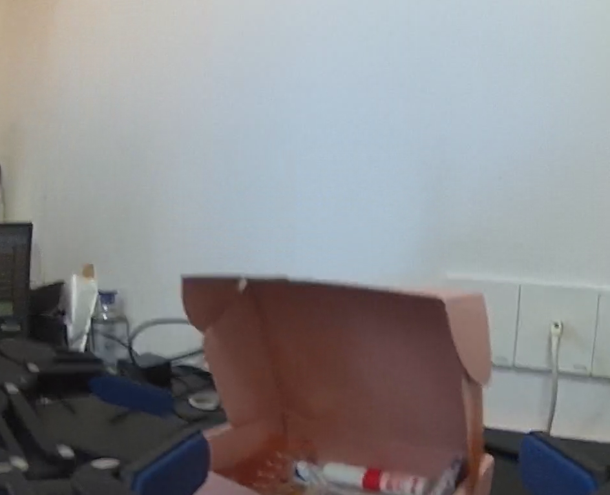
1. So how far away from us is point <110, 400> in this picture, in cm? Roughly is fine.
28
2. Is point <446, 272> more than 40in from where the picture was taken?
No.
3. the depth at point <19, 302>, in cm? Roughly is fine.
68
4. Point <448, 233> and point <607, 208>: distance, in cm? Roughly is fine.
18
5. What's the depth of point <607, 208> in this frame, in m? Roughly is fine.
0.42
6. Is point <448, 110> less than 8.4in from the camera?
No.
